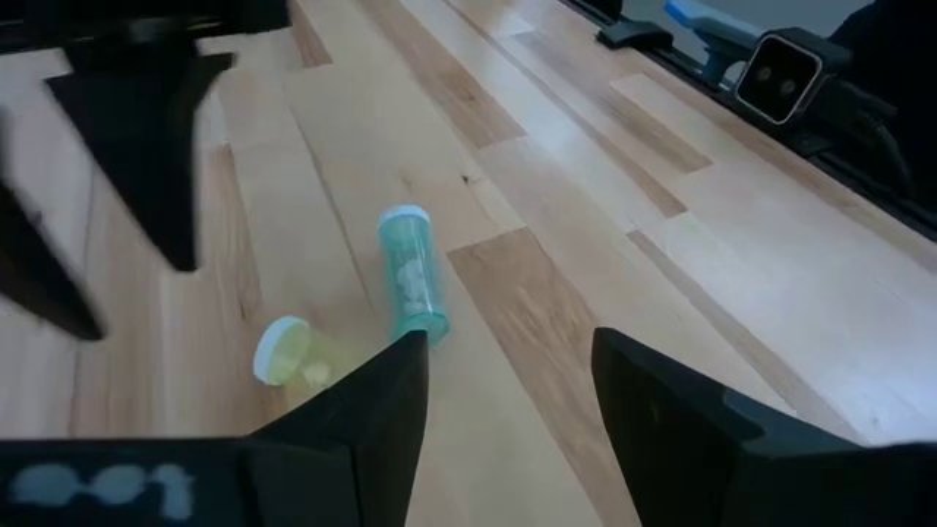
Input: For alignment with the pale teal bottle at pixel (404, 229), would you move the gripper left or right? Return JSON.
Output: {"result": "left"}
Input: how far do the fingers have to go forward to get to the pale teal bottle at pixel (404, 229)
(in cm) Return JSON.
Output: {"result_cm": 11.4}
